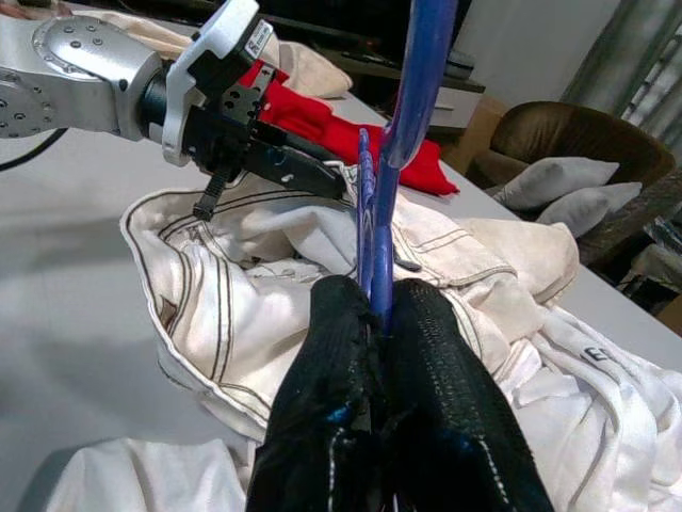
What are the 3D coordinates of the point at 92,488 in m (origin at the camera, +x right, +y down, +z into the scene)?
(-0.121, 0.118, 0.216)

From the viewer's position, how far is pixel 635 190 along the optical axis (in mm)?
1253

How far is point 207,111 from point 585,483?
0.28 metres

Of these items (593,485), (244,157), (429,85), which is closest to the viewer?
(429,85)

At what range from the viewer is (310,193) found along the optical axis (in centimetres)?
29.2

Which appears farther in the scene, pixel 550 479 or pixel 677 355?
pixel 677 355

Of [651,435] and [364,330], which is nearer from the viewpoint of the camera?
[364,330]

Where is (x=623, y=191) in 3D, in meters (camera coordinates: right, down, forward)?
(0.801, -0.164, 1.209)

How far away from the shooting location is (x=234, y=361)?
0.824 ft

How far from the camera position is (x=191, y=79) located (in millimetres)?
233

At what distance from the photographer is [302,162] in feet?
0.88

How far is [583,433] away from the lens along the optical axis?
23.0cm

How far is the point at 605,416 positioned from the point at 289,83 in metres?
0.77

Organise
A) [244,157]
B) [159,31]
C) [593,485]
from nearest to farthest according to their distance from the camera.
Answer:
[593,485] < [244,157] < [159,31]

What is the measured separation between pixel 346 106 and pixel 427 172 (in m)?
0.31

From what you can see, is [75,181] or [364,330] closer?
[364,330]

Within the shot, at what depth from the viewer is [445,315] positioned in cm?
7.9

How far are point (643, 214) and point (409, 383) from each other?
1.26 metres

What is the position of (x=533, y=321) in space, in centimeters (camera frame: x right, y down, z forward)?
(14.0, 5.1, 30.9)

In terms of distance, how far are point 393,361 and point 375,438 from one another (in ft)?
0.05

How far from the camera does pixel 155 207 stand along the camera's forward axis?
0.896 feet

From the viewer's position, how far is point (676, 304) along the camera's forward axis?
1.00 metres

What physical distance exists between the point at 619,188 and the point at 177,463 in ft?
4.46
